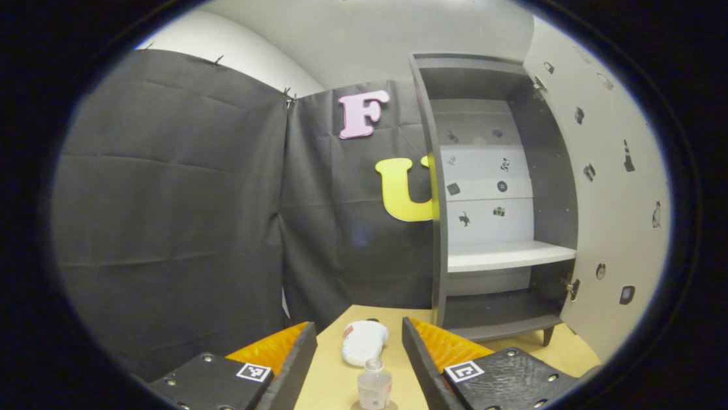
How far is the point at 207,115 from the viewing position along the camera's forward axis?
0.707m

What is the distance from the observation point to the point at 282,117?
1.234m

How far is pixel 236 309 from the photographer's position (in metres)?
0.646

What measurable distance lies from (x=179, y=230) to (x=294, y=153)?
0.776m

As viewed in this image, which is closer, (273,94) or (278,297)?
(278,297)

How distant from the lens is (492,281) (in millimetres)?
582

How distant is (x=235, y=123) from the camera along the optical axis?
87.4cm

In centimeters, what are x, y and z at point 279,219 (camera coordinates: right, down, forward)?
(-44.8, 8.4, 103.9)

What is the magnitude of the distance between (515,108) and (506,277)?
72.9 centimetres

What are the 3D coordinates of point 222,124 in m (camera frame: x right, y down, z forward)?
(-0.696, -0.474, 0.793)

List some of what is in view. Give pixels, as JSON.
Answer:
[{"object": "bottle", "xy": [374, 385]}, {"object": "counter", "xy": [334, 391]}]

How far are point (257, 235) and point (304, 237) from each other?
0.233 meters

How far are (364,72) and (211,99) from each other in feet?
8.123

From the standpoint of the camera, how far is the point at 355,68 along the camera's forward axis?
238.5 cm

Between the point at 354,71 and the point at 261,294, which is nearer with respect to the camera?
the point at 261,294

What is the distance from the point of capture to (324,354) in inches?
18.18

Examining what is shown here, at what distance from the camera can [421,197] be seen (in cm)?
87.0

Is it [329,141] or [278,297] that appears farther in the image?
[329,141]
